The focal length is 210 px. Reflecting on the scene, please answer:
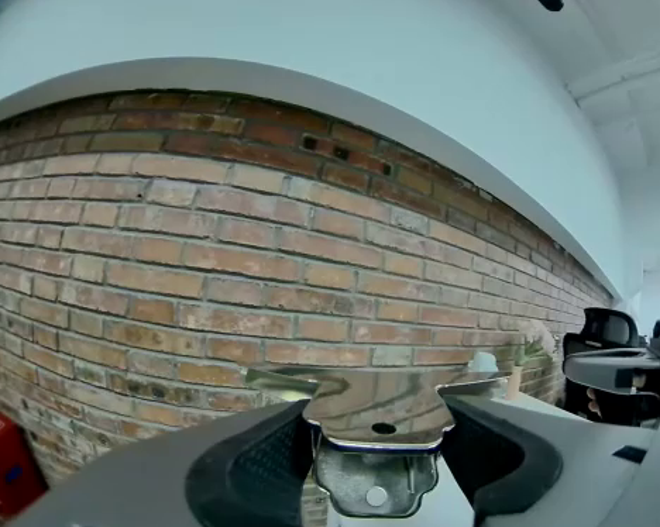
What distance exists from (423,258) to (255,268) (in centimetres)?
39.1

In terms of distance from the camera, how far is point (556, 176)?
1.661 feet

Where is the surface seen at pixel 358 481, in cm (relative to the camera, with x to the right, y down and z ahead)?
(0.8, 9.7, 6.6)

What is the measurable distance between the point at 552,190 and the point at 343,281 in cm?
78.5

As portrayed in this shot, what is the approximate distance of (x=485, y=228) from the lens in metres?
0.57

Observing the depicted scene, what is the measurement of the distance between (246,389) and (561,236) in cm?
119.0

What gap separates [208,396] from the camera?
0.37 meters

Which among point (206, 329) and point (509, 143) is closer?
point (206, 329)

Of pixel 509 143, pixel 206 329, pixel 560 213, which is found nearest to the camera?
pixel 206 329

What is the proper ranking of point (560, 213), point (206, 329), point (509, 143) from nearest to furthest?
point (206, 329) < point (509, 143) < point (560, 213)

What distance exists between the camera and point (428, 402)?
82mm

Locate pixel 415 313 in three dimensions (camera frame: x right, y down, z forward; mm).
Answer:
(211, 123, 489)

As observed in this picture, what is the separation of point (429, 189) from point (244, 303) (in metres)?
0.52

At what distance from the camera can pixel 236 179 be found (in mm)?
427

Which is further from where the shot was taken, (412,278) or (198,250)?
(412,278)

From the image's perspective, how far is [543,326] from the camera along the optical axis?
45.5cm

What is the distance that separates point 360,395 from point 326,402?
0.70 inches

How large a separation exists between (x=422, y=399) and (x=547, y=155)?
959 mm

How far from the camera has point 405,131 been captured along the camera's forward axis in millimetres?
422

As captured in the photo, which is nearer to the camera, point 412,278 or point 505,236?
point 412,278

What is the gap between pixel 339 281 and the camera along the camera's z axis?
0.46 meters

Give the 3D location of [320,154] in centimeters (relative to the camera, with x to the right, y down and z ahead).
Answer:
(-2.6, -24.5, 46.8)

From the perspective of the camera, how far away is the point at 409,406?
0.269 feet
